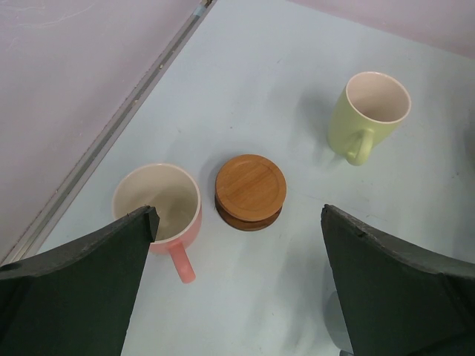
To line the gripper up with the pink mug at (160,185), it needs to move 0.08 metres to the left.
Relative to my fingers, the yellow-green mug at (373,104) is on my right.
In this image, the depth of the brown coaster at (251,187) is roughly 0.36 metres.
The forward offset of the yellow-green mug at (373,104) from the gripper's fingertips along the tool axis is 0.25 metres.
